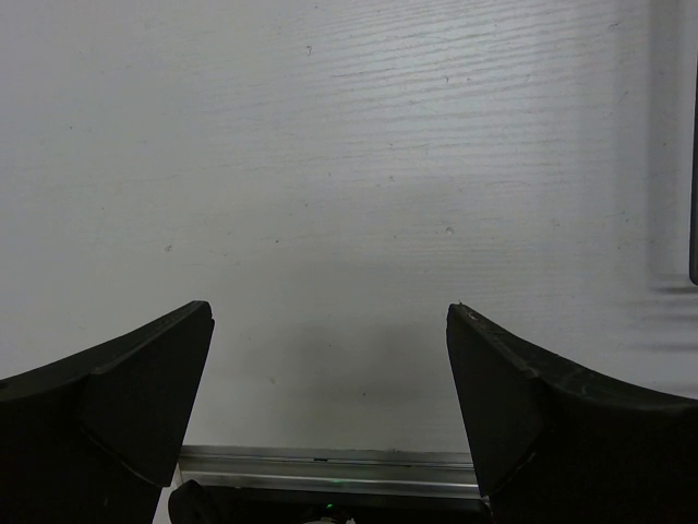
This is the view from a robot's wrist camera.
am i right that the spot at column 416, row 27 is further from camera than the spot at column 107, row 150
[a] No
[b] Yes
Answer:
[a]
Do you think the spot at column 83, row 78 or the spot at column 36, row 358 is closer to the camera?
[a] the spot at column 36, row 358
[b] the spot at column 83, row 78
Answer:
[b]
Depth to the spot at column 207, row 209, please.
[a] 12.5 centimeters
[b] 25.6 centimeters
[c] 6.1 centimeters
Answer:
[b]
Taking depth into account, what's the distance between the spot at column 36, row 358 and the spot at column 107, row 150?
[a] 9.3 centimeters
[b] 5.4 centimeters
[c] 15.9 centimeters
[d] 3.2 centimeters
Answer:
[c]
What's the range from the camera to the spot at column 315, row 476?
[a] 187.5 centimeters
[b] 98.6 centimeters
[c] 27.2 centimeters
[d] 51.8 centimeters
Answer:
[c]
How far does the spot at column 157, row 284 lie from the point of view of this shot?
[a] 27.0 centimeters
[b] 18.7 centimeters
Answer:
[a]
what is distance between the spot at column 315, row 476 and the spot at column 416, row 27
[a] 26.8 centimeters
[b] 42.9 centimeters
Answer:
[a]
